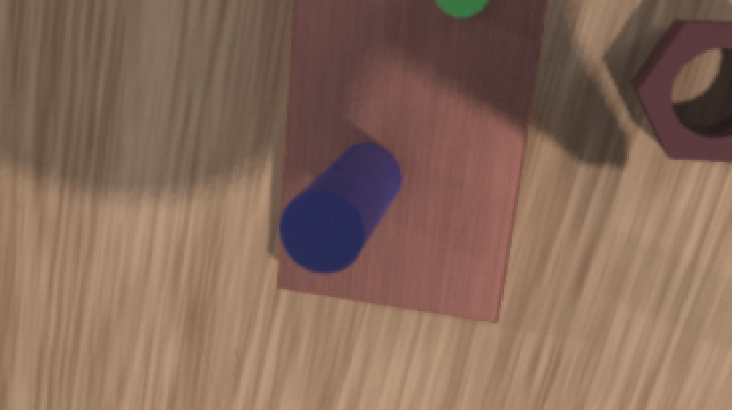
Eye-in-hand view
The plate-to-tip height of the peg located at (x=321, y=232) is 2.9cm.
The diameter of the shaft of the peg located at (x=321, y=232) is 1.1cm.
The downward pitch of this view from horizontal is 71°.
